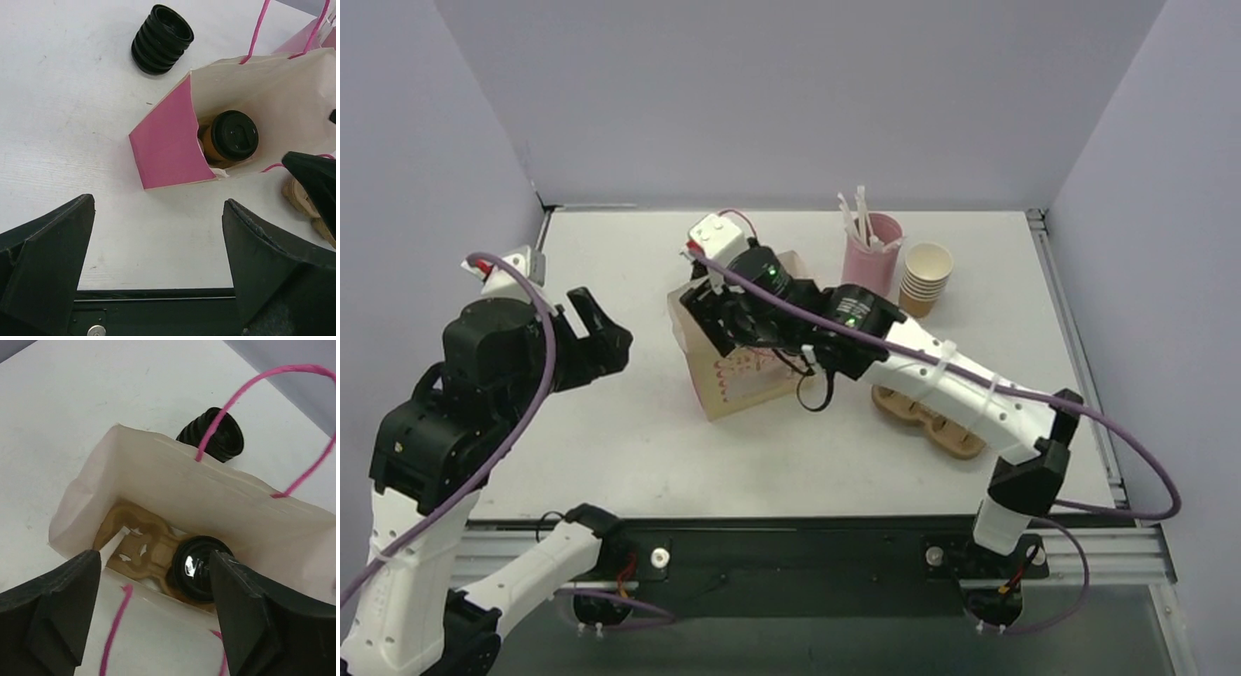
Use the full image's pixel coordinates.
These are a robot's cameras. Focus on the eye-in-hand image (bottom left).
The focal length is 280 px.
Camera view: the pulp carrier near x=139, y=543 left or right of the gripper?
left
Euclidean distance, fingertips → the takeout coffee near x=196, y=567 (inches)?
8.8 inches
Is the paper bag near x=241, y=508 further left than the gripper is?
no
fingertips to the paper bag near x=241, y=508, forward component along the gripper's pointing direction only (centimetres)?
10.1 centimetres
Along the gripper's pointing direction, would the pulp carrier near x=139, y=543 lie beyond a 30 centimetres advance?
no
